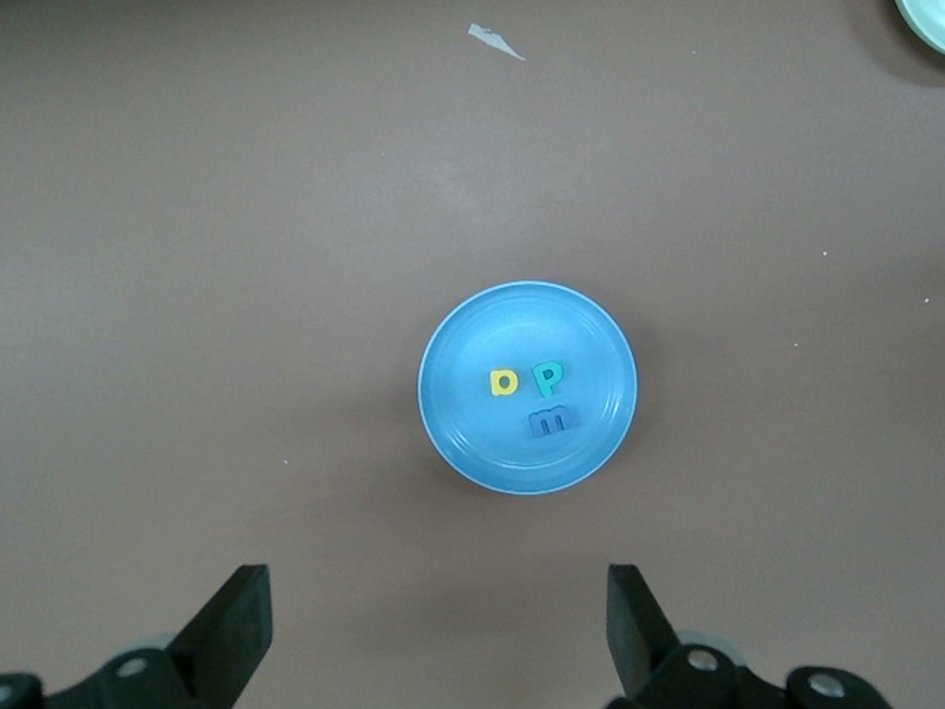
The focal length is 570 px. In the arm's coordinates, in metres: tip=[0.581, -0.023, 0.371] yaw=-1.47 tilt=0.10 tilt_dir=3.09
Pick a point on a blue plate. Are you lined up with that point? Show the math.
Blue plate: pixel (526, 390)
Where the gripper would land: (472, 352)
Gap right in the picture: about 0.050 m
Gap up in the picture: about -0.037 m
Picture right, in the arm's axes = (cos(yaw), sin(yaw)) = (cos(-1.47), sin(-1.47)) = (0.101, -0.995)
Picture up, in the arm's axes = (-sin(yaw), cos(yaw)) = (0.995, 0.101)
Move = gap right * picture right + gap up * picture up = 0.050 * (0.101, -0.995) + (-0.037) * (0.995, 0.101) = (-0.032, -0.053) m
Target = tip + move = (0.581, -0.023) + (-0.032, -0.053) = (0.549, -0.076) m
Length of the move = sqrt((-0.032)^2 + (-0.053)^2) = 0.062 m
Lined up (within 0.02 m)? 0.062 >= 0.02, so no
